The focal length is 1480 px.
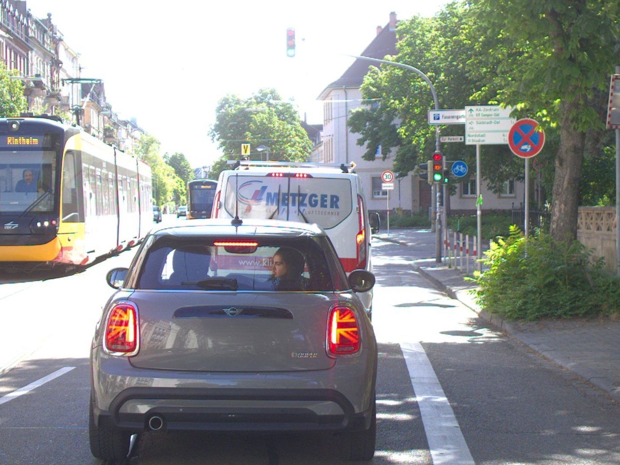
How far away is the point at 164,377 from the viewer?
830 centimetres

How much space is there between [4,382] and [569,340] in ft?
25.6

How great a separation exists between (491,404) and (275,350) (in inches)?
162

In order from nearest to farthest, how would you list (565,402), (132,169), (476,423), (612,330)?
(476,423)
(565,402)
(612,330)
(132,169)

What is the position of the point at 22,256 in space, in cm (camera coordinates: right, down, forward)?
(-609, 51, 3113)

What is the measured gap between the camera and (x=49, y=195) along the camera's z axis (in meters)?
31.8

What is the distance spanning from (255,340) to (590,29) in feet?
42.5

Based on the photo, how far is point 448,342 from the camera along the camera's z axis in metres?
17.7

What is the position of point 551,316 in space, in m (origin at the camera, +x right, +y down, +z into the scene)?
(3.26, 1.12, 19.95)

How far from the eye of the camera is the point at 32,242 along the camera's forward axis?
31.1 meters

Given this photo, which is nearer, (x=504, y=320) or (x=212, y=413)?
(x=212, y=413)

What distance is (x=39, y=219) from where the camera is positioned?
31.1m

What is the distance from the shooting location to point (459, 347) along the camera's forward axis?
668 inches

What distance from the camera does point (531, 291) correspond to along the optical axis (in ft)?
66.9

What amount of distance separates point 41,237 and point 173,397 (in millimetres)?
23558

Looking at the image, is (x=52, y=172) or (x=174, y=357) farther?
(x=52, y=172)

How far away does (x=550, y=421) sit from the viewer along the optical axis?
441 inches

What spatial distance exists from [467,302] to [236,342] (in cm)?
1799

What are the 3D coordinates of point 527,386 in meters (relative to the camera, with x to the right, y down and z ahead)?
(1.95, 1.37, 13.22)

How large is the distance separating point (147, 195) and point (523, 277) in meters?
32.9

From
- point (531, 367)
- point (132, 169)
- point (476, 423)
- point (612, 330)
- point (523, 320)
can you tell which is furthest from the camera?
point (132, 169)

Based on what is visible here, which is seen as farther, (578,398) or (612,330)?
(612,330)

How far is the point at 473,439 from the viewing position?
1004cm
